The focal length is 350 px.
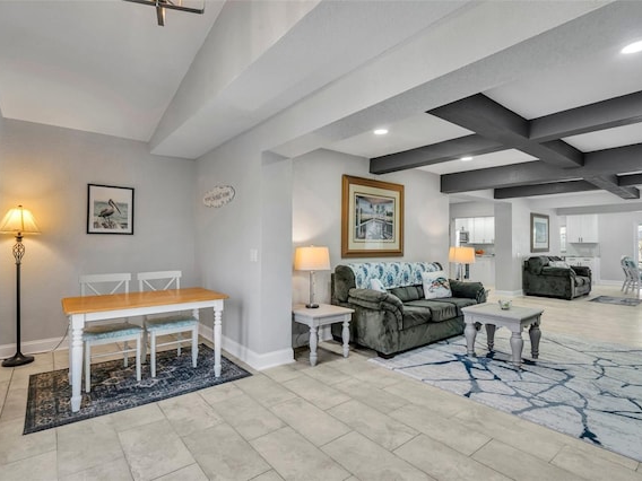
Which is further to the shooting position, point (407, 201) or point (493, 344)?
point (407, 201)

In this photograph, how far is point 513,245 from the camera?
28.2 feet

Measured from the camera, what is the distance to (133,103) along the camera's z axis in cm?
377

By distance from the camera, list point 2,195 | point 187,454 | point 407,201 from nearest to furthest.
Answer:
point 187,454, point 2,195, point 407,201

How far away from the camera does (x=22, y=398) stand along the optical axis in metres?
2.71

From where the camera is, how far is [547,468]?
198 centimetres

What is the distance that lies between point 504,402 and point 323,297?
2337 millimetres

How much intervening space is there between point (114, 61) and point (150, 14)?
2.26 ft

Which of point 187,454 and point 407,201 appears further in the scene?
point 407,201

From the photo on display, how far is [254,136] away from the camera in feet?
11.4

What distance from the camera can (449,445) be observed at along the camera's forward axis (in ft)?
7.14

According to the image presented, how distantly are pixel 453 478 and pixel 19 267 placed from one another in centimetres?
431

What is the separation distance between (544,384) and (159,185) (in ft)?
15.7

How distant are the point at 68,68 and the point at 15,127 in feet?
3.75

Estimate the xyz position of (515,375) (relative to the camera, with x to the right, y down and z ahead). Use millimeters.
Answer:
(1837, 1276, 3390)

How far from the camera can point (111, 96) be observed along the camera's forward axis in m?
3.63

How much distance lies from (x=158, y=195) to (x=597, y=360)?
5.47 metres

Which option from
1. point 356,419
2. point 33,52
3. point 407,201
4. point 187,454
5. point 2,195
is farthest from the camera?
point 407,201

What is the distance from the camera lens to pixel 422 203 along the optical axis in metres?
6.05

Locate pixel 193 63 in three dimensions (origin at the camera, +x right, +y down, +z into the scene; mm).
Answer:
(-1157, -1605, 3195)

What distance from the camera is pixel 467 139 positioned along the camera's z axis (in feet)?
14.0

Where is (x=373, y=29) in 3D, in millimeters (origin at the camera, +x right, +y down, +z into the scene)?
(272, -1095, 1851)
